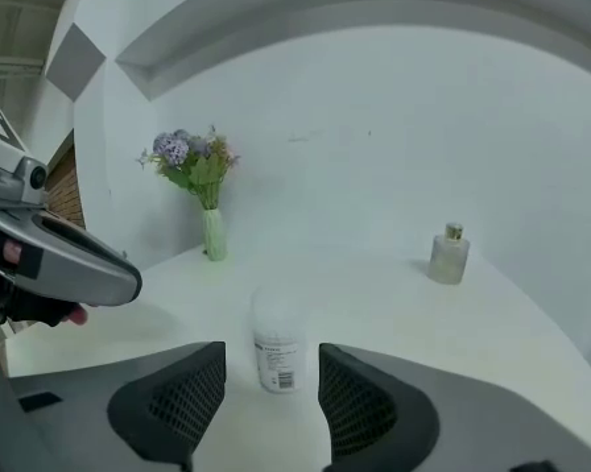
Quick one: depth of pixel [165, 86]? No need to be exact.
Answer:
Depth: 56 centimeters.
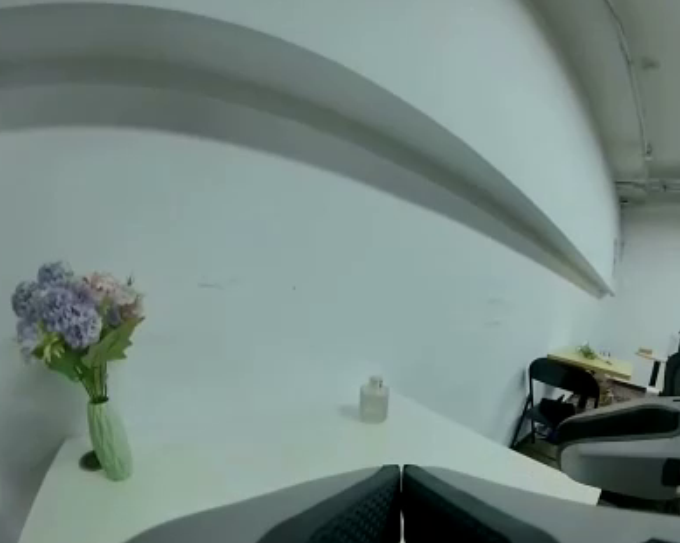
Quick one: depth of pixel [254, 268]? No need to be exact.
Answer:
Depth: 57 centimeters.
